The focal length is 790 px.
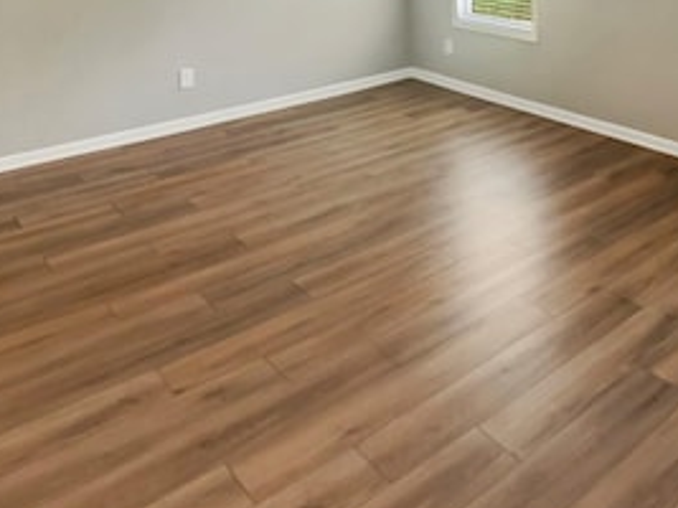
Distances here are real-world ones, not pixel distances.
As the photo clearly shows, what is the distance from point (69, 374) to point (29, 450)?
415mm

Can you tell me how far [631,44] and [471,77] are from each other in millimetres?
1757

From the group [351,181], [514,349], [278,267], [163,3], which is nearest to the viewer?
[514,349]

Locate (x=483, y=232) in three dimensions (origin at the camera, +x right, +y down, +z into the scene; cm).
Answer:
(73, -11, 390)

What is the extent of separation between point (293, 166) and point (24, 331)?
2.01 m

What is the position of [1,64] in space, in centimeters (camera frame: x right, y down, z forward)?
(-200, -119, 526)

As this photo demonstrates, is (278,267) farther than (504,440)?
Yes

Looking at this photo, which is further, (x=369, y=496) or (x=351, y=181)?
(x=351, y=181)

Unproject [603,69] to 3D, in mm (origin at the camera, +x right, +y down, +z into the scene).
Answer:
(1778, -1236, 5031)

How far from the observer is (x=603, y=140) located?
5.02 metres

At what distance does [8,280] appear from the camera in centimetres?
397

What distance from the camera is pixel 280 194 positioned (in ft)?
15.3

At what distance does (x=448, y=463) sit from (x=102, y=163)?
12.2 ft

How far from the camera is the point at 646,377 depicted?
8.70ft

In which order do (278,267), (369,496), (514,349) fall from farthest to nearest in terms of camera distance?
(278,267) → (514,349) → (369,496)

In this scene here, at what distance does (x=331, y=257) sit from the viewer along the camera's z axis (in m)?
3.82

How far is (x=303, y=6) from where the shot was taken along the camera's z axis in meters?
6.24

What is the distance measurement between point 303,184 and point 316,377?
2025mm

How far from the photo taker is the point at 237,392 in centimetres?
291

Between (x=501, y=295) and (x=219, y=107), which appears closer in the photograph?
(x=501, y=295)

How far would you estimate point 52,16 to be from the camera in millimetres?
5320

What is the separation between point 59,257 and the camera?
415 centimetres

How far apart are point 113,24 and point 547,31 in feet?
9.69
